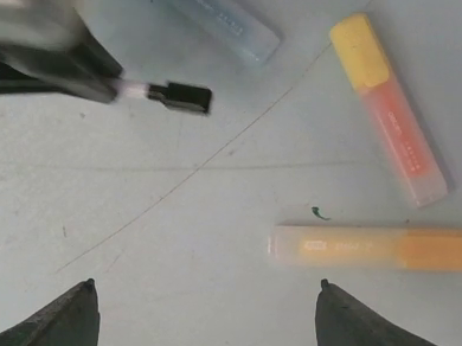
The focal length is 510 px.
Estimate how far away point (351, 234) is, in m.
0.29
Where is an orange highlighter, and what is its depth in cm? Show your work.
Location: (352, 36)
Edges: (345, 20), (433, 202)
Size in the image = √((433 - 345)² + (202 - 20)²) = 202 px
True size ≈ 11.6 cm
Distance = focal length × true size / size in the image = 510 × 11.6 / 202 = 29.3 cm
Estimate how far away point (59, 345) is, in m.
0.11
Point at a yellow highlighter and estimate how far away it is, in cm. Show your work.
Location: (408, 249)
Edges: (375, 227), (375, 266)
Size in the image = 266 - 227 = 39 px
True size ≈ 2.2 cm
Distance = focal length × true size / size in the image = 510 × 2.2 / 39 = 28.8 cm
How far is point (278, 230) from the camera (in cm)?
30.3
